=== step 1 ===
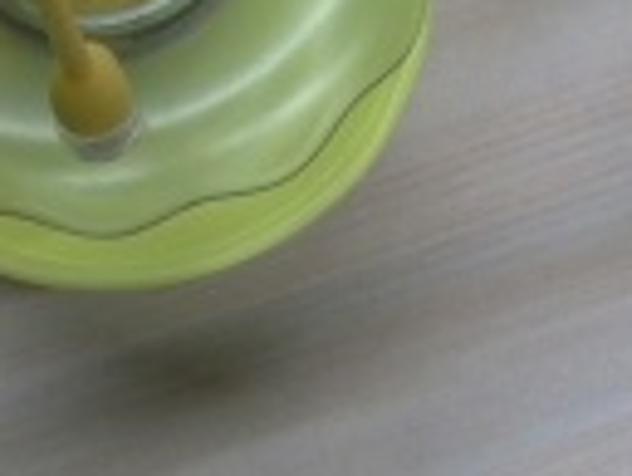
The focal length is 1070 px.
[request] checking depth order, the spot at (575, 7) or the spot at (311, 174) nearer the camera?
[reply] spot at (311, 174)
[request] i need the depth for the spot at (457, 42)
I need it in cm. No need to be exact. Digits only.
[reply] 20
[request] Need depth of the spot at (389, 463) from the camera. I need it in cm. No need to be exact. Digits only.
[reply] 18
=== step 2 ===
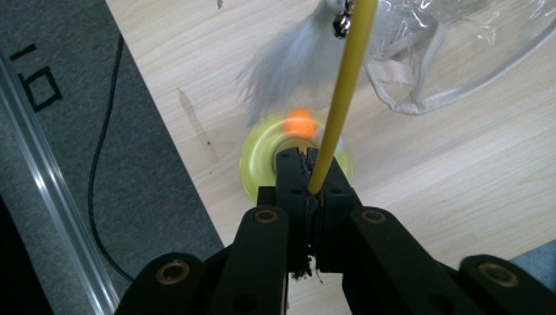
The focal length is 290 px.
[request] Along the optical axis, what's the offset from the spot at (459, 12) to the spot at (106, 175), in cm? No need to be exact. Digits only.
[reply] 67
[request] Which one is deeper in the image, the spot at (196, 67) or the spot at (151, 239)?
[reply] spot at (151, 239)
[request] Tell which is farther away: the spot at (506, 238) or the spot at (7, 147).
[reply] spot at (7, 147)
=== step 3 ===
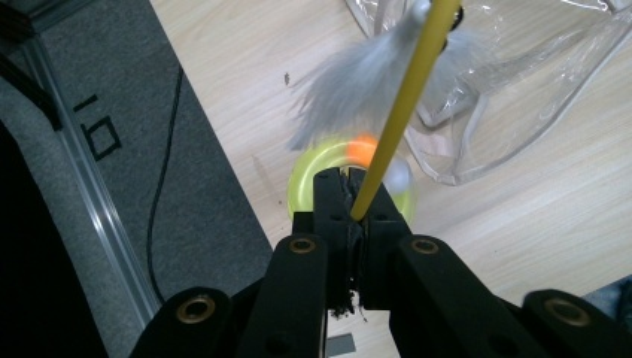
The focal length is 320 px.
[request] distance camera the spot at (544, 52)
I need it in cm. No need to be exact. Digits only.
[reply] 37
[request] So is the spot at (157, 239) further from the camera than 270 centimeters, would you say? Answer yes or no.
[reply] No.
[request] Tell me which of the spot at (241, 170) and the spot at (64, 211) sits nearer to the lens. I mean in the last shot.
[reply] spot at (241, 170)
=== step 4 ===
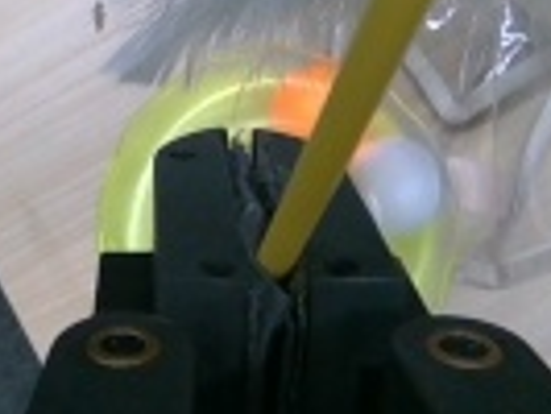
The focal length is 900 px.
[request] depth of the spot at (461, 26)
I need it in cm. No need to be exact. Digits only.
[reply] 43
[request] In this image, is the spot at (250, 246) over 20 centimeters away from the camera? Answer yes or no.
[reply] No.
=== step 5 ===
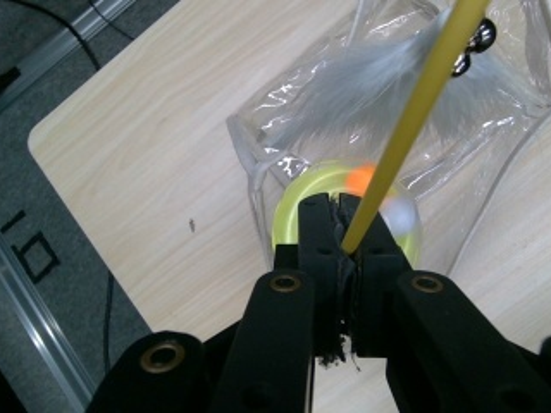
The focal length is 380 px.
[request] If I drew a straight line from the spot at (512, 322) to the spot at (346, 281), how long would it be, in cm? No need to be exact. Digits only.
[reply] 37
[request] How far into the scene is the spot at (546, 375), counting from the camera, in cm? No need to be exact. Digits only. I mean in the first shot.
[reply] 19
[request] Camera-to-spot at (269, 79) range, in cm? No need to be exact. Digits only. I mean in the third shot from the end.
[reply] 40
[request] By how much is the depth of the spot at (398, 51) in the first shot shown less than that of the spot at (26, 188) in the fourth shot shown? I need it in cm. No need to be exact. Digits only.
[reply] 31
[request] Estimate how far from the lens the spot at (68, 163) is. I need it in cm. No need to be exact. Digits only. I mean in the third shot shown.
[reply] 112
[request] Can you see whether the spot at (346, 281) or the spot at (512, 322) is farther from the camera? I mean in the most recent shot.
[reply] spot at (512, 322)
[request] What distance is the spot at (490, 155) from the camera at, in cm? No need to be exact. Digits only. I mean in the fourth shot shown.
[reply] 44
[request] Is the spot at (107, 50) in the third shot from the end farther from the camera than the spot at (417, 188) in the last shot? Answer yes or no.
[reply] Yes.
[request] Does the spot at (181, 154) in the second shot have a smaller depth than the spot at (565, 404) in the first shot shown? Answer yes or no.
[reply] No.
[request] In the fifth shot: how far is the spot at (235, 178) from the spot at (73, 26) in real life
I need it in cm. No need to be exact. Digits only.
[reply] 111
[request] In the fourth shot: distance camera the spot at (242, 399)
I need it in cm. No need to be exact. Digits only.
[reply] 9
